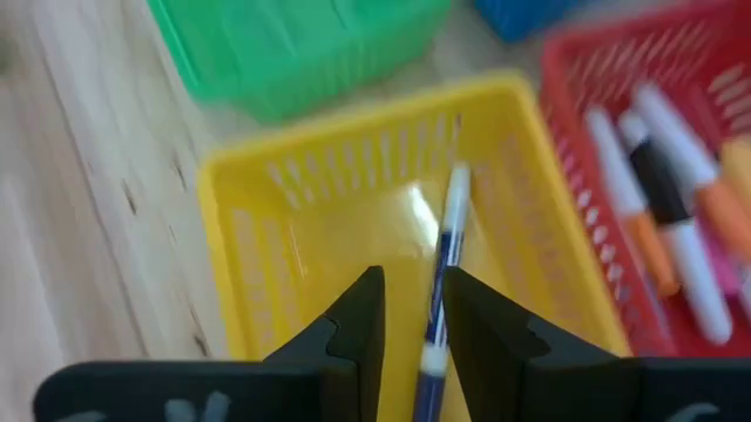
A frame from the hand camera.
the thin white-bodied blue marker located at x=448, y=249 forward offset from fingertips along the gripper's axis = 5.1 cm
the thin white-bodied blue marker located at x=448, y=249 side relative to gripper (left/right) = right
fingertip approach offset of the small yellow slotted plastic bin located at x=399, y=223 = 6.5 cm
